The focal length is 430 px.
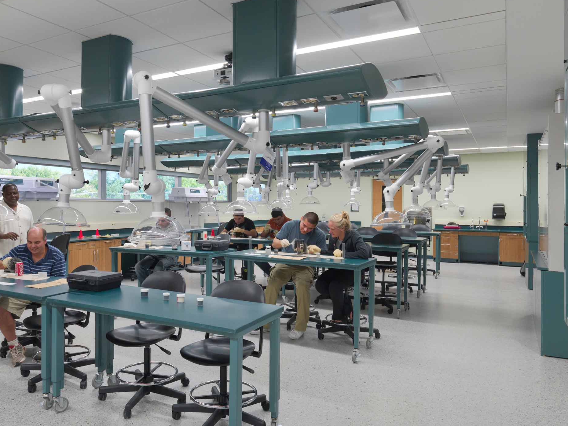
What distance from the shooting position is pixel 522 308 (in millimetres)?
6341

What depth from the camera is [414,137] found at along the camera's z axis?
3.91 metres

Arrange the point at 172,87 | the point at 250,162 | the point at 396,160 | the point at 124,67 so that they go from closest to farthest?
the point at 250,162
the point at 124,67
the point at 396,160
the point at 172,87

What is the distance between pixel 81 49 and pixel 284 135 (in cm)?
209

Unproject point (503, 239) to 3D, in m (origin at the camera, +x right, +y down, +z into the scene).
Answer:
(5.17, 0.62, 10.62)

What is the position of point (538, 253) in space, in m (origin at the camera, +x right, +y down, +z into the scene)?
(3.30, 0.53, 5.89)

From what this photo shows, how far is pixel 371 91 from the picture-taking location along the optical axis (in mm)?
2289

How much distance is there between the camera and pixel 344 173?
13.4 ft

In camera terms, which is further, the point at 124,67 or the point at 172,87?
the point at 172,87

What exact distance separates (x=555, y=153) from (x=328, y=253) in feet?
8.10

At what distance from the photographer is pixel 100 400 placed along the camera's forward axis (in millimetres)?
2968

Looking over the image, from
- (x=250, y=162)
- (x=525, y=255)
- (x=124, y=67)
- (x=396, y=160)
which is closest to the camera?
(x=250, y=162)

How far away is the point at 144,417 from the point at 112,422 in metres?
0.21

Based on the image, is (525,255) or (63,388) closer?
(63,388)

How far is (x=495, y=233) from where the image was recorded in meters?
10.7

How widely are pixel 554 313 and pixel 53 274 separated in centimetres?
472

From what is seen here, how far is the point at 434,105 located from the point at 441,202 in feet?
4.74

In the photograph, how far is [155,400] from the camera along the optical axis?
9.88ft

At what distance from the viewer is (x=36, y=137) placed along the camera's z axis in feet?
11.4

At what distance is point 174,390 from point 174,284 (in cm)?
86

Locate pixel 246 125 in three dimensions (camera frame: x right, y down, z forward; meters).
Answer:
(-0.27, -0.62, 3.01)

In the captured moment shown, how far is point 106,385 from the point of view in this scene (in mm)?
3031

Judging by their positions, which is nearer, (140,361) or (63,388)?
(63,388)
